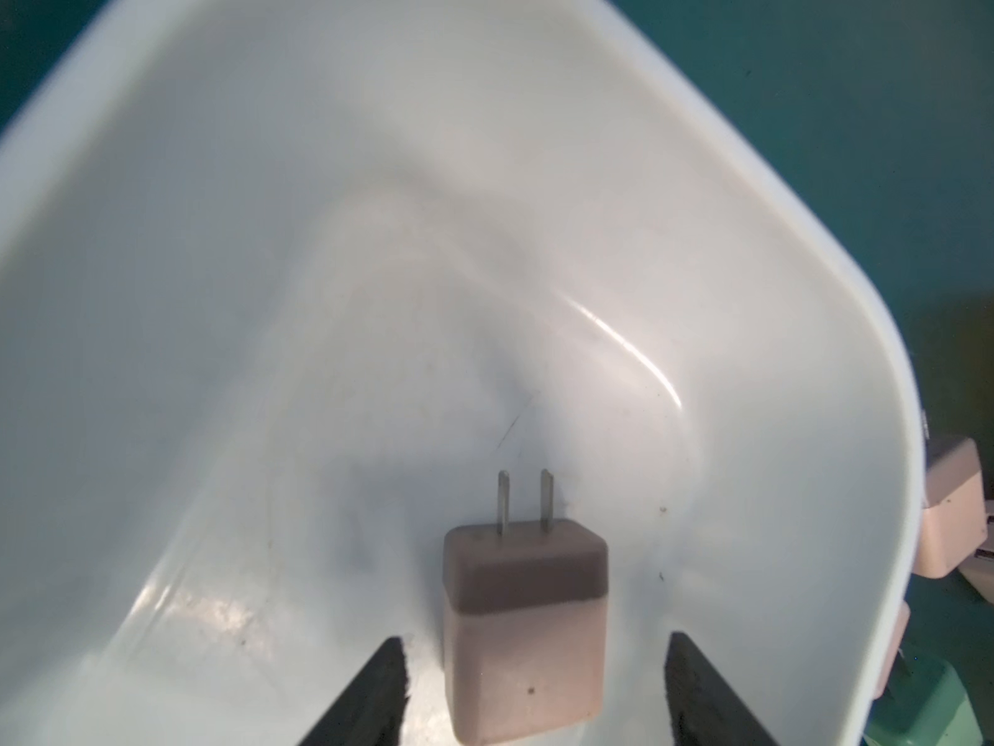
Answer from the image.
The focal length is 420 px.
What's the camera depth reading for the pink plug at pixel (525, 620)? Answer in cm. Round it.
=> Depth: 10 cm.
